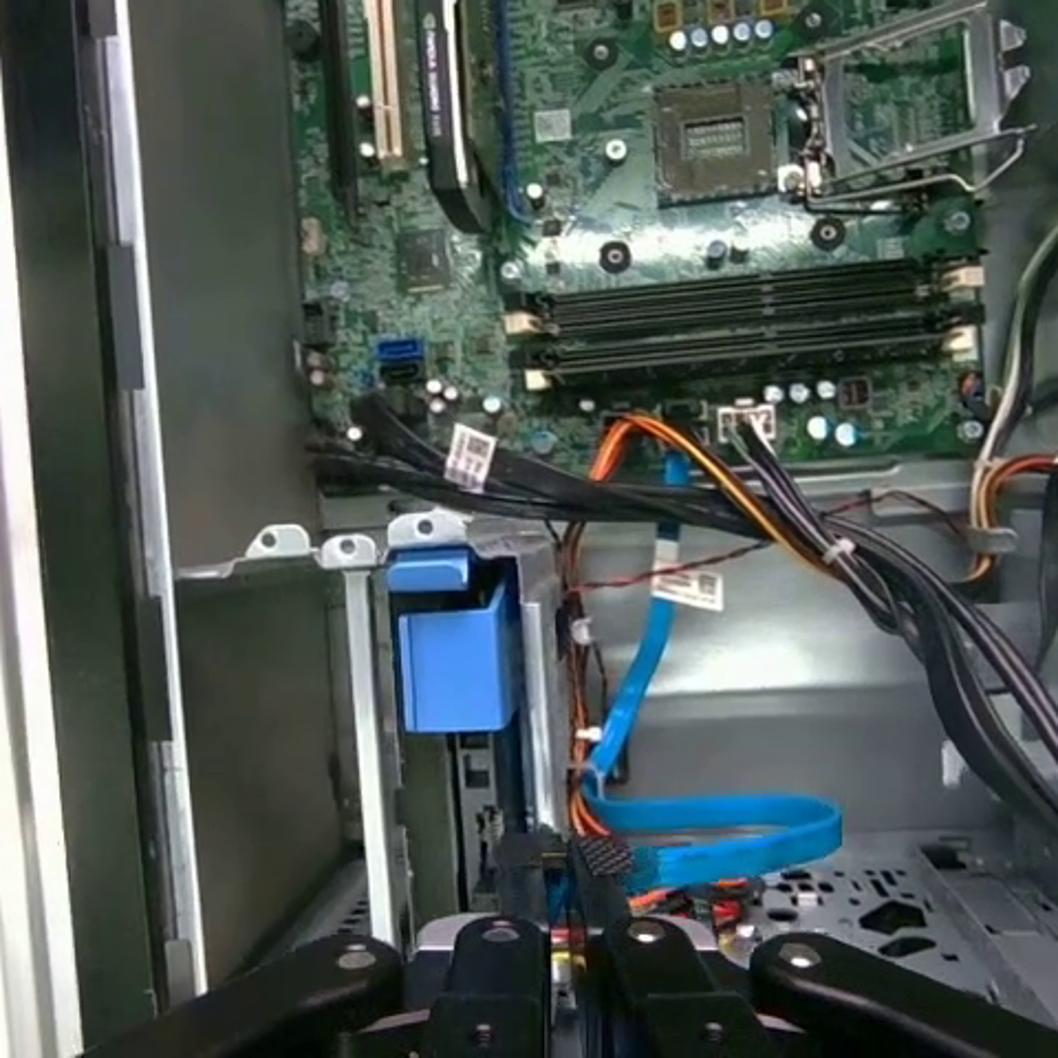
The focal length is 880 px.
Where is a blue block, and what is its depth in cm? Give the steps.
Location: (459, 660)
Edges: (454, 549), (454, 732)
Apparent size = 732 - 549 = 183 px
Actual size ≈ 4.0 cm
Distance from the camera = focal length × actual size / apparent size = 880 × 4.0 / 183 = 19.2 cm
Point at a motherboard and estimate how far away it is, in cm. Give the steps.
Location: (691, 210)
Edges: (300, 234), (979, 234)
Apparent size = 979 - 300 = 679 px
Actual size ≈ 24.6 cm
Distance from the camera = focal length × actual size / apparent size = 880 × 24.6 / 679 = 31.9 cm
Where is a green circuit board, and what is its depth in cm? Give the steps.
Location: (646, 144)
Edges: (303, 234), (979, 234)
Apparent size = 979 - 303 = 676 px
Actual size ≈ 24.5 cm
Distance from the camera = focal length × actual size / apparent size = 880 × 24.5 / 676 = 31.9 cm
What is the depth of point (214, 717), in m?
0.244
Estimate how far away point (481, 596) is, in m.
0.201
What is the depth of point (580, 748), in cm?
26.6
